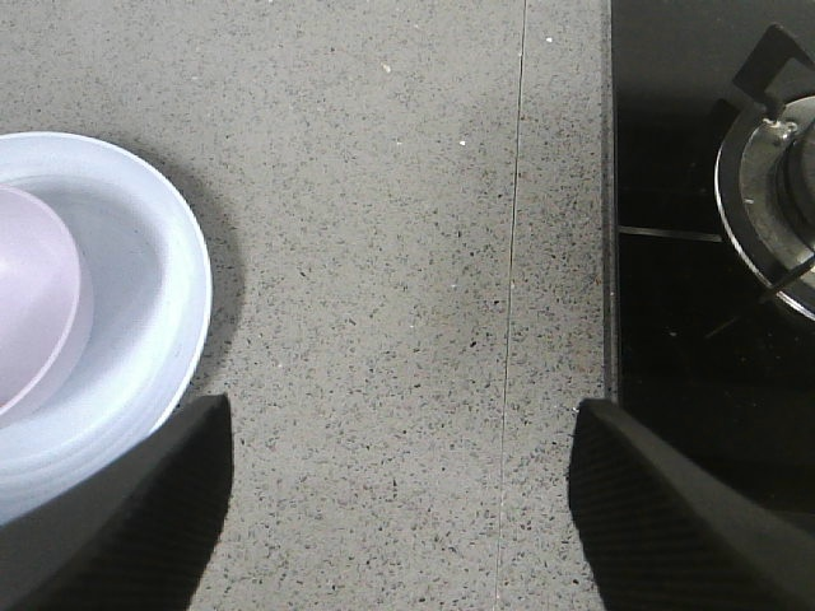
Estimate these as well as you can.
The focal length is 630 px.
Query: Under 40 inches from my fingertips to the black hob at (711, 73)? Answer yes or no.
Result: yes
Query: Forward gap along the gripper's axis between gripper tips and the bowl at (46, 304)? No need to be exact. Reply in plain English.
Result: 9 inches along the approach axis.
Query: How far do the fingertips need to slide left or right to match up with the bowl at (46, 304)? No need to be exact. Reply in plain English.
Result: 8 inches left, approximately.
